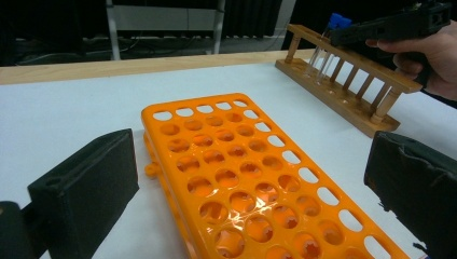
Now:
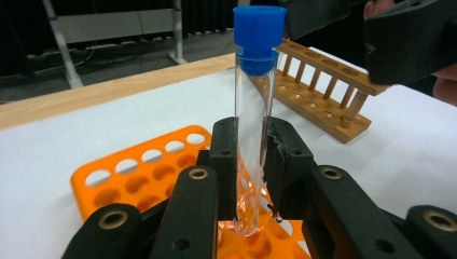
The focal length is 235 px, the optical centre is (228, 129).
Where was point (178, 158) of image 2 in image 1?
[226, 114]
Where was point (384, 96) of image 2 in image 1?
[417, 107]
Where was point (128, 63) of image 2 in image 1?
[167, 55]
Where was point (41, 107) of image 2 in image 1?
[106, 69]
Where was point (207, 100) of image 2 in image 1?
[247, 84]
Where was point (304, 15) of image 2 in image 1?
moved
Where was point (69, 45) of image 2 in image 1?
[118, 32]
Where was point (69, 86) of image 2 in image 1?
hidden
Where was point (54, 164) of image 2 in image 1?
[119, 110]
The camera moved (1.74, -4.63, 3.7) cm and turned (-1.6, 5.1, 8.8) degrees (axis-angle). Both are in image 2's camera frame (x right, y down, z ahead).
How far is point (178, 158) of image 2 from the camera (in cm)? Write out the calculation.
Match in image 1: (226, 114)
Lens distortion: small
Without the rotation = (226, 114) rotated by (1.6, -5.1, -8.8) degrees = (202, 109)
Shift in y = 109 − 158 = -49 px
Pixels from centre = 109 − 129 = -20 px
Depth = (focal length × move down − pixels from centre × move ahead) ÷ shift = (235 × (-4.63) − (-20) × 3.7) ÷ (-49) = (-1088.05 − (-74)) ÷ (-49) = -1014.05 ÷ (-49) = 20.7 cm
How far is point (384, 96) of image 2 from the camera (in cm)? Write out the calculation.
Match in image 1: (417, 107)
Lens distortion: small
Without the rotation = (417, 107) rotated by (1.6, -5.1, -8.8) degrees = (380, 76)
Shift in y = 76 − 96 = -20 px
Pixels from centre = 76 − 129 = -53 px
Depth = (focal length × move down − pixels from centre × move ahead) ÷ shift = (235 × (-4.63) − (-53) × 3.7) ÷ (-20) = (-1088.05 − (-196.1)) ÷ (-20) = -891.95 ÷ (-20) = 44.6 cm
